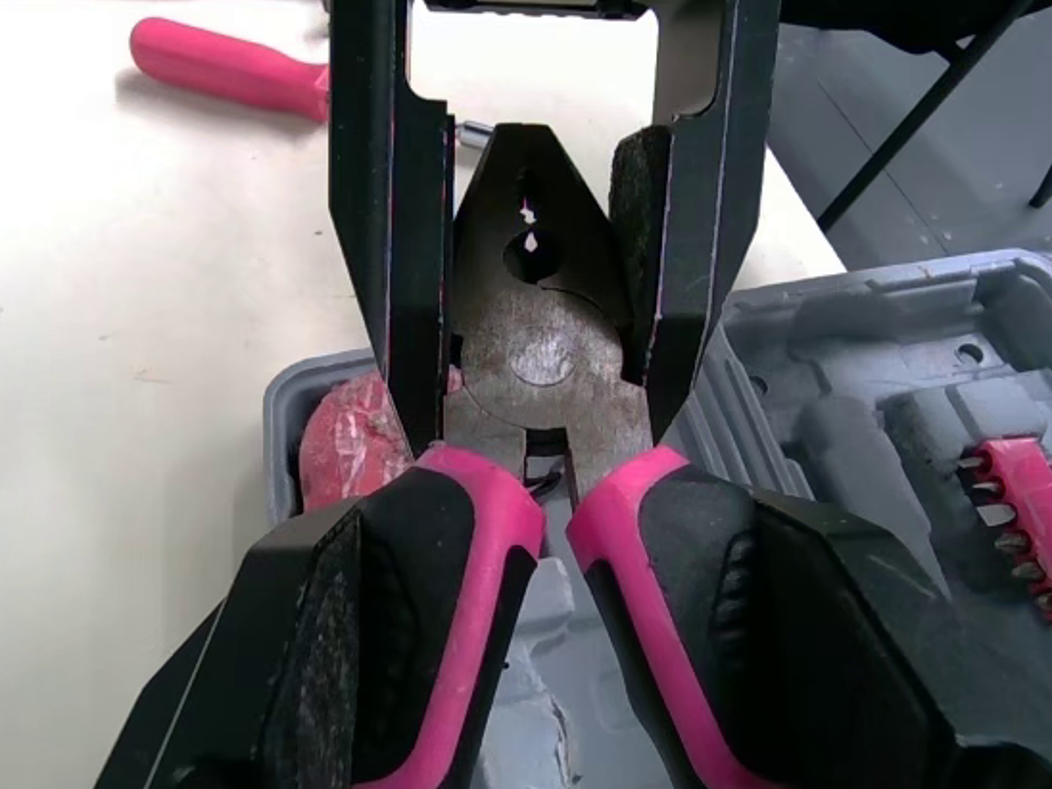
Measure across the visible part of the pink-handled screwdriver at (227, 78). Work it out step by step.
True span: about 2.3 cm
Edges: (222, 100), (239, 39)
Span in the image = sqrt((239 - 222)^2 + (100 - 39)^2) = 63 px
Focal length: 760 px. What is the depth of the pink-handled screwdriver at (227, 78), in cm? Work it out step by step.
Distance from the camera = focal length * true span / span in the image = 760 * 2.3 / 63 = 27.7 cm
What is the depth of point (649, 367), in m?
0.096
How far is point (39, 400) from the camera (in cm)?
22.2
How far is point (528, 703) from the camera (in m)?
0.170
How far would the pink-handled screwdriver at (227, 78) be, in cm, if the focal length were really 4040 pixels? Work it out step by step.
Distance from the camera = focal length * true span / span in the image = 4040 * 2.3 / 63 = 147.5 cm
